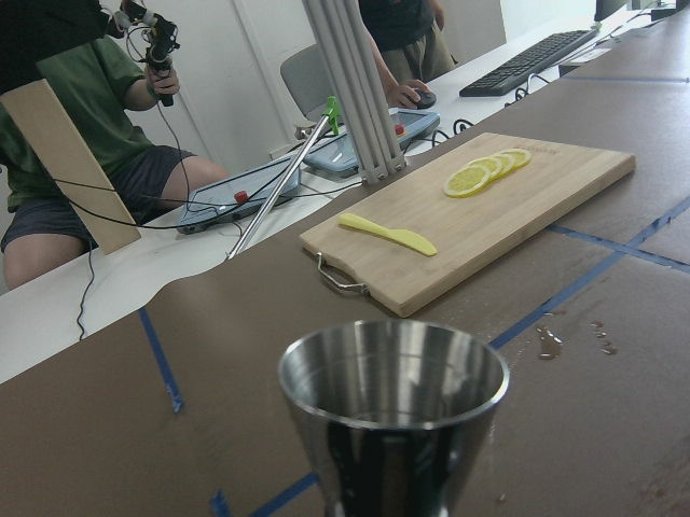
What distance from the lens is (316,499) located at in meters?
0.335

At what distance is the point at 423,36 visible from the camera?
1.654 meters

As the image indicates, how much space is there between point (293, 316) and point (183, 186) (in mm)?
1018

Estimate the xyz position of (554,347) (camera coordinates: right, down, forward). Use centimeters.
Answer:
(15.8, 6.5, 37.9)

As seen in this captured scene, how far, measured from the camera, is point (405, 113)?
4.156 ft

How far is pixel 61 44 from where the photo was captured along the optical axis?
102.7 cm

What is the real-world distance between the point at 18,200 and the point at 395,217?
1.329 m

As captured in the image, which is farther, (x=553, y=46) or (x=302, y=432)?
(x=553, y=46)

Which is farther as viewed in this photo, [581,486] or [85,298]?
[85,298]

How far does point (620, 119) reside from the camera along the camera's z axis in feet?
2.212

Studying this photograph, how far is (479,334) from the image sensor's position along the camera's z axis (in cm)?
41.5

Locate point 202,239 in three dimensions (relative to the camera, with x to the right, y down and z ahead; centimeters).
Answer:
(-30.6, -4.6, 106.9)

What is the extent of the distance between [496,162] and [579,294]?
0.822 ft

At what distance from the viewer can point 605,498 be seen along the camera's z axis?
0.276 m

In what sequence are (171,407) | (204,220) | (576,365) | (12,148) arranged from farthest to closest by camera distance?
(12,148)
(204,220)
(171,407)
(576,365)

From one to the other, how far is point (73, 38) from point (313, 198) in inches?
23.45

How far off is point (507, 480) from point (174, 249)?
916 mm

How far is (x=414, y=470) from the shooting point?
17.9 cm

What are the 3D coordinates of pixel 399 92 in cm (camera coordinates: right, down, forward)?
(15.1, -47.6, 140.8)

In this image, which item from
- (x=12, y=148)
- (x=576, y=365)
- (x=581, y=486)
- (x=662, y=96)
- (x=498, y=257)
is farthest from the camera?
(x=12, y=148)

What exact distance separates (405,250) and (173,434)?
0.285 meters

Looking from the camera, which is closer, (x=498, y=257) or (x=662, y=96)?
(x=498, y=257)

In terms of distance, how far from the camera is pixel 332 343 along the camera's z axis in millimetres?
227
